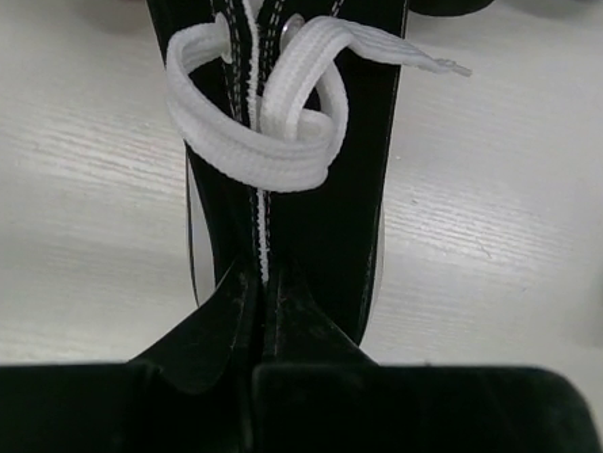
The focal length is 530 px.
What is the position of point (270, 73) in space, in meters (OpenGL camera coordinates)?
(-0.007, 0.035, -0.120)

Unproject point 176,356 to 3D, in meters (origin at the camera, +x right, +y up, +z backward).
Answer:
(-0.019, -0.020, -0.081)

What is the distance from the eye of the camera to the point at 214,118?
0.373 feet

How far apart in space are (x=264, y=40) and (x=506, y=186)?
0.22 metres

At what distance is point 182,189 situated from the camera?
10.91 inches

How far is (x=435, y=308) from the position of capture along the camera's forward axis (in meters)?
0.29

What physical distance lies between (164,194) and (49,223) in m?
0.06

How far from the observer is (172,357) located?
80mm

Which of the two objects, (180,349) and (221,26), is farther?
(221,26)

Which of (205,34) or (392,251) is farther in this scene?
(392,251)

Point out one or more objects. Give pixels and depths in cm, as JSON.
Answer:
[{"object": "black shoe", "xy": [286, 189], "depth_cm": 12.0}]

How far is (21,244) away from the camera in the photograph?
26.8cm

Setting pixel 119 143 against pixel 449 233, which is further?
pixel 449 233

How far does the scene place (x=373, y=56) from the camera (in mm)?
129

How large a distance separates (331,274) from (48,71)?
209 mm

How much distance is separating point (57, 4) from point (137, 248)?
0.13 metres

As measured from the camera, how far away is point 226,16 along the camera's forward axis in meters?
0.12

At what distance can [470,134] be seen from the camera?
296mm
